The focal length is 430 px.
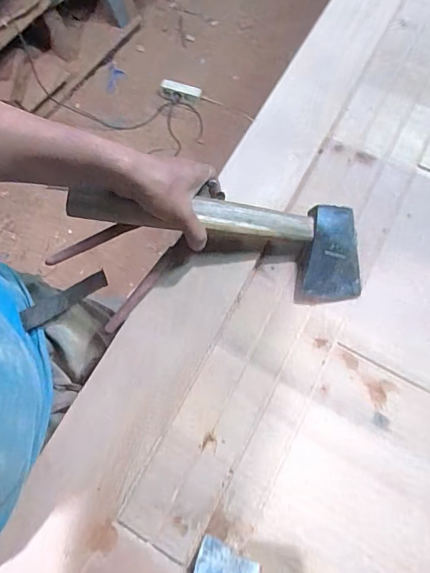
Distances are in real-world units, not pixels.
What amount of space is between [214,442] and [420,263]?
334mm

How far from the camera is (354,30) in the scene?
675 millimetres

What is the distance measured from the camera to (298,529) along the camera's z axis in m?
0.459

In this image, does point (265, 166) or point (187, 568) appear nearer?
point (187, 568)

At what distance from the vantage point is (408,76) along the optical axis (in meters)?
0.661

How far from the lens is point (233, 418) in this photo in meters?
0.490

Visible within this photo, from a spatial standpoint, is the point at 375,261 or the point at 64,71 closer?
the point at 375,261

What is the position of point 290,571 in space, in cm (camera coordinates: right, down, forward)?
(7.4, 27.9, 44.8)

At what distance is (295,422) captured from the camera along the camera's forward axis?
19.31 inches

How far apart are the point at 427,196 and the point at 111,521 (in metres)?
0.546

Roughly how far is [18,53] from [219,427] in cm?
144.9

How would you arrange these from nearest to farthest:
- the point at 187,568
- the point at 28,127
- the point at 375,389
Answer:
the point at 28,127
the point at 187,568
the point at 375,389

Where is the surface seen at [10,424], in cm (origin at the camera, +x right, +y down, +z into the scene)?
(-16.1, 10.7, 34.0)

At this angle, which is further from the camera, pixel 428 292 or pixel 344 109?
pixel 344 109

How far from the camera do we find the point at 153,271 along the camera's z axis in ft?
1.689

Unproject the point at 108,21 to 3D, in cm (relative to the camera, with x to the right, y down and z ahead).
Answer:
(-42.6, -106.0, 163.5)

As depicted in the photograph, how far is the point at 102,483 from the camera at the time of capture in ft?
1.511

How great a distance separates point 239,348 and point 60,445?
0.725 feet

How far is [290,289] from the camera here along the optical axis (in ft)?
1.753

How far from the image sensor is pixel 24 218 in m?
1.535

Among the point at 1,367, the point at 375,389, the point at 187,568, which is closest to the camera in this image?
the point at 1,367

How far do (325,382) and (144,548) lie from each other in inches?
10.03

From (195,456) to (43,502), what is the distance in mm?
160
